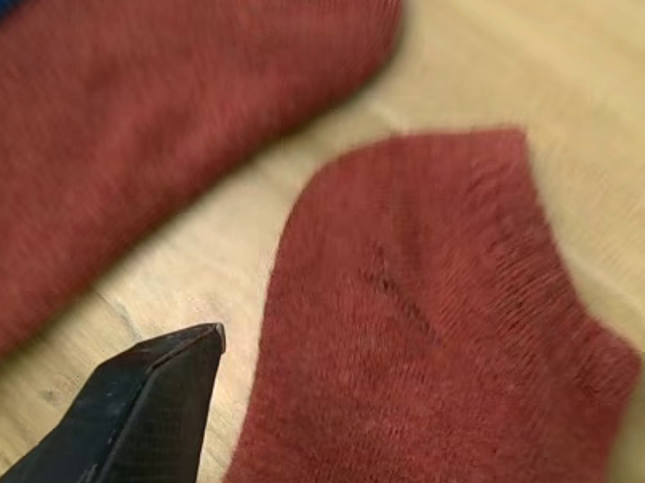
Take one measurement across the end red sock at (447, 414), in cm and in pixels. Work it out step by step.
Real size: about 7.4 cm
Edge pixels: (255, 379), (612, 445)
Size in pixels = sqrt((612 - 255)^2 + (445 - 379)^2) = 363 px
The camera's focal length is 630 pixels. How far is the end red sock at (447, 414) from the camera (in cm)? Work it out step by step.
Distance from the camera = focal length * real size / size in pixels = 630 * 7.4 / 363 = 12.8 cm
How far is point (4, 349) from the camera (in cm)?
14.6
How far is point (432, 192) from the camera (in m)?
0.15
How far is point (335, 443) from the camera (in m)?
0.12
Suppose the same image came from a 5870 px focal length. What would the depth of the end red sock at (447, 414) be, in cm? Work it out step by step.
Distance from the camera = focal length * real size / size in pixels = 5870 * 7.4 / 363 = 119.7 cm
